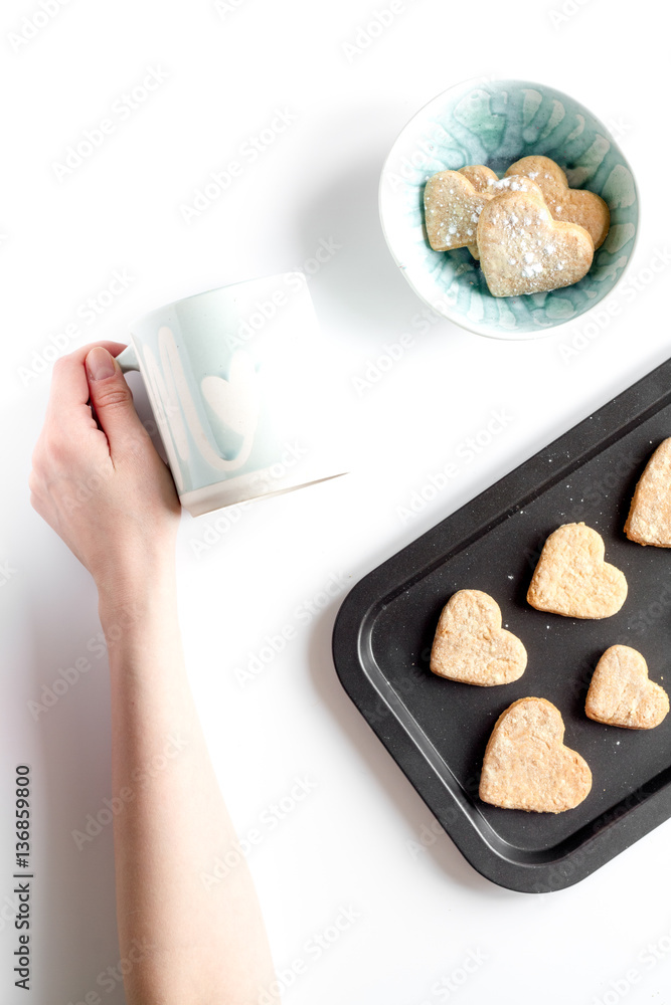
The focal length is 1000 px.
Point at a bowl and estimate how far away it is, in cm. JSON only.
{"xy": [498, 146], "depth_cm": 49.4}
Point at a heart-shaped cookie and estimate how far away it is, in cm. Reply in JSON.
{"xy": [532, 762], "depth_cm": 51.0}
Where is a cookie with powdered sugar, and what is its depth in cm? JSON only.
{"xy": [529, 244], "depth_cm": 47.4}
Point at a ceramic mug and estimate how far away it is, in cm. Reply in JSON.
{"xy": [238, 391], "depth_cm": 42.0}
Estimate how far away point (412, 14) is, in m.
0.513
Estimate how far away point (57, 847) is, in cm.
52.0
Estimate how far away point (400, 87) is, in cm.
51.3
